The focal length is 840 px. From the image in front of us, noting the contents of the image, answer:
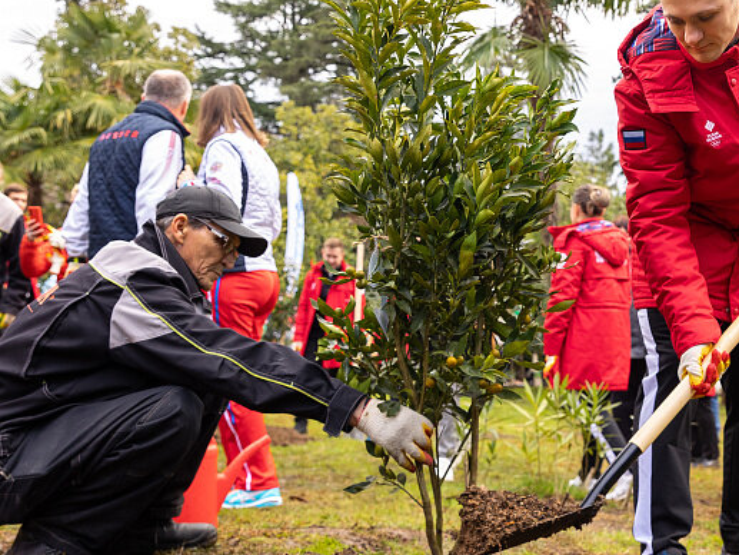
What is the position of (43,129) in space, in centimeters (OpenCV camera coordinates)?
(-525, -240, 1421)

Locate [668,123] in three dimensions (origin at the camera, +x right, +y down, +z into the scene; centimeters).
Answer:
(107, -55, 294)

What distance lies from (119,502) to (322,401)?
3.41 ft

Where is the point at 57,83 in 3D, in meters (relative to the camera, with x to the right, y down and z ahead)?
(-5.21, -3.26, 14.73)

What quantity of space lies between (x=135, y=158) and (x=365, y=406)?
255 cm

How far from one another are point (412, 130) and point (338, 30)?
42cm

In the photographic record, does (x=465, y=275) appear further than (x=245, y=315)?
No

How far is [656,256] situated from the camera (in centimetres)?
298

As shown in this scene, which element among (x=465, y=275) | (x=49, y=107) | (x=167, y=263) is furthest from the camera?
(x=49, y=107)

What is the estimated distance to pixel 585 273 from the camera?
601cm

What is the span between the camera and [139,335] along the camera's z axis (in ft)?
10.1

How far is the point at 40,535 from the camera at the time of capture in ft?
10.8

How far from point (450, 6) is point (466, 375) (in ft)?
4.17

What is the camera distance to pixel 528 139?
289 centimetres

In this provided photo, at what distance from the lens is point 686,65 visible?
9.33 feet

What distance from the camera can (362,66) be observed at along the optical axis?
2881 millimetres

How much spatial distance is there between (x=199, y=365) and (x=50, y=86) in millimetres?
13172

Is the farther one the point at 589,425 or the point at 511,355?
the point at 589,425

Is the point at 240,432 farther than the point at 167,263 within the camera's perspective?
Yes

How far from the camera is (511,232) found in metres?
2.86

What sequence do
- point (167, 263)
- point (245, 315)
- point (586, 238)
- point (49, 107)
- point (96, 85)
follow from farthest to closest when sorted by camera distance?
point (96, 85) > point (49, 107) > point (586, 238) > point (245, 315) > point (167, 263)

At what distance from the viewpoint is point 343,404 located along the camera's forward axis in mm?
2836

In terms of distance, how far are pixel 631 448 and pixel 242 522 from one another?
7.87 feet
